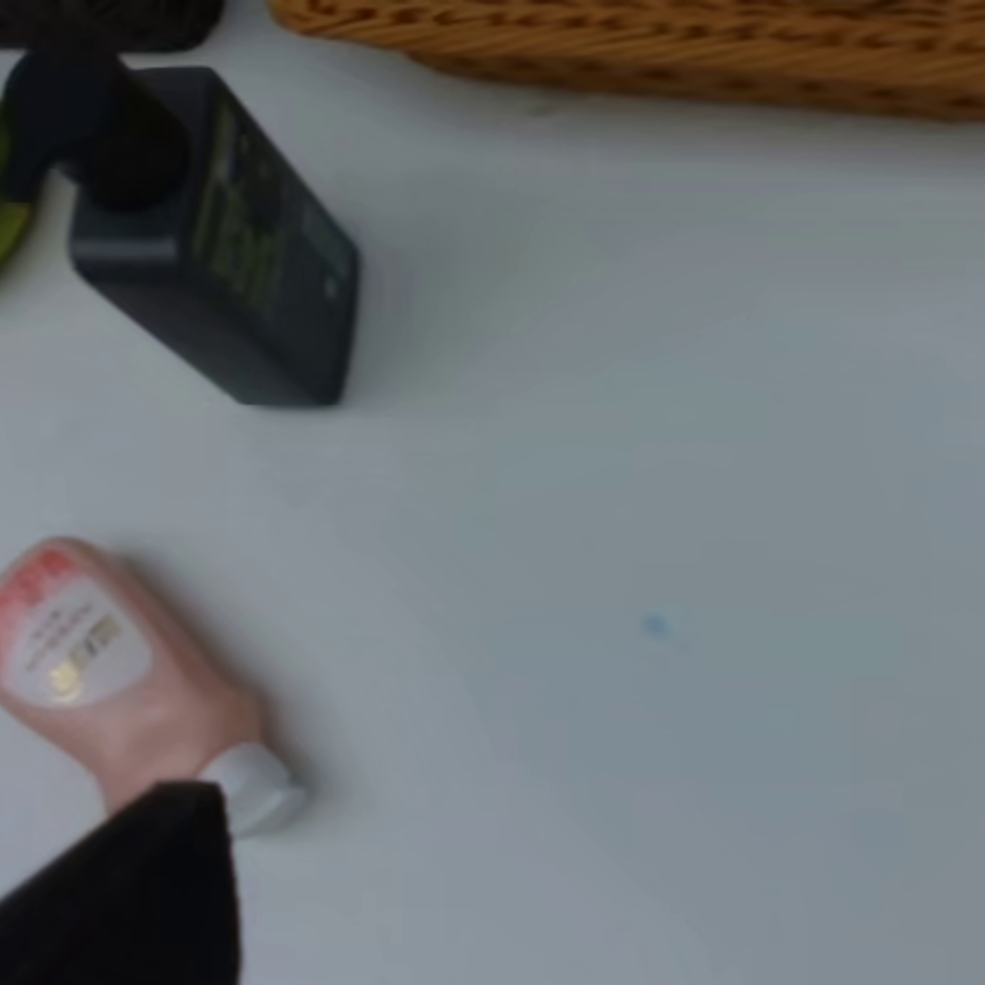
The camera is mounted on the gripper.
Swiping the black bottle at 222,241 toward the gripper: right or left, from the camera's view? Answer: right
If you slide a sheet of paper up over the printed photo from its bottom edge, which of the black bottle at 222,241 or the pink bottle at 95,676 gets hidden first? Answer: the pink bottle
